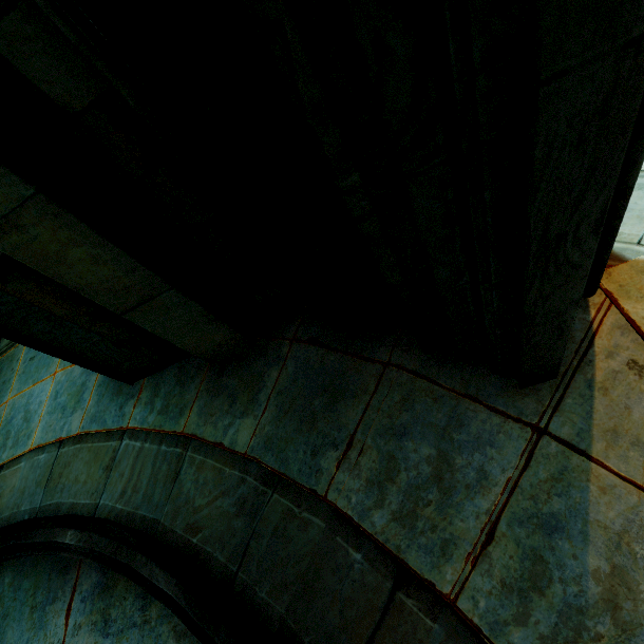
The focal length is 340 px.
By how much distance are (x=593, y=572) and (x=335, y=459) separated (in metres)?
1.31

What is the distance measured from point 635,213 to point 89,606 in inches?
180

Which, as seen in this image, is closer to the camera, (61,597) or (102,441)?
(61,597)

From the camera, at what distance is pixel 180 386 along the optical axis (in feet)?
10.1

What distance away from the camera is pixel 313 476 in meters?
2.14

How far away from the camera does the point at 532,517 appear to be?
5.15 feet

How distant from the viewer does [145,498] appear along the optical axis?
2652 mm

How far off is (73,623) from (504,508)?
313 cm

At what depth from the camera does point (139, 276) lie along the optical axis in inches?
82.6

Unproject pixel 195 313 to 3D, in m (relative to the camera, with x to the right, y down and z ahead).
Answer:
(-0.91, -0.06, 2.45)

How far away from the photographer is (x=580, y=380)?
68.8 inches

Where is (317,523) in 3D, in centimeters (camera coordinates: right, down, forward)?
(-3, 120, 199)

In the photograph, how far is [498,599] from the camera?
4.88 ft

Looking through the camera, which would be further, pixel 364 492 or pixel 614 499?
pixel 364 492

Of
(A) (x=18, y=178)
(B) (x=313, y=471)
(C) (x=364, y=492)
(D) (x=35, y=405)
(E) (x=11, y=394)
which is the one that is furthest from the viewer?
(E) (x=11, y=394)

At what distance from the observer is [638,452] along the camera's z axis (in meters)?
1.51

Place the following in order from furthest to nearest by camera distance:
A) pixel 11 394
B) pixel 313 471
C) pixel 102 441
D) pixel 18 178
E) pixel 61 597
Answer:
pixel 11 394 > pixel 102 441 > pixel 61 597 > pixel 313 471 > pixel 18 178

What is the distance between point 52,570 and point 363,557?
9.08ft

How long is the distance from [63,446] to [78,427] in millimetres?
218

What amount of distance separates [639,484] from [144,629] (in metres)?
2.99

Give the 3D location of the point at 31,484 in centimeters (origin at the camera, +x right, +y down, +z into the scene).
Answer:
(-287, 161, 337)

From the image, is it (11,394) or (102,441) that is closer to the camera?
(102,441)

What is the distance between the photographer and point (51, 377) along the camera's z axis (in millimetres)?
4204
